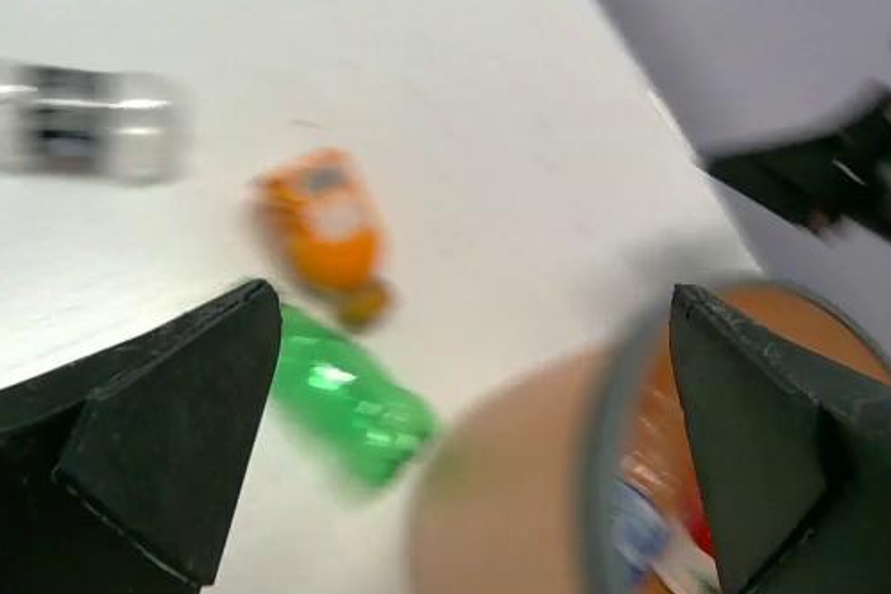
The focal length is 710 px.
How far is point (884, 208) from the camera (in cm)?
44.4
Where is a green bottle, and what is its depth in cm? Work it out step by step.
Position in the image: (333, 383)
Opposite edges: (308, 426), (369, 356)
Apparent span = sqrt((369 - 308)^2 + (426 - 356)^2) = 93 px
Actual span ≈ 5.9 cm
Distance from the camera = focal length * actual span / apparent span = 710 * 5.9 / 93 = 45.0 cm
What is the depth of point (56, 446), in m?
0.075
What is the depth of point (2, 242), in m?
0.419
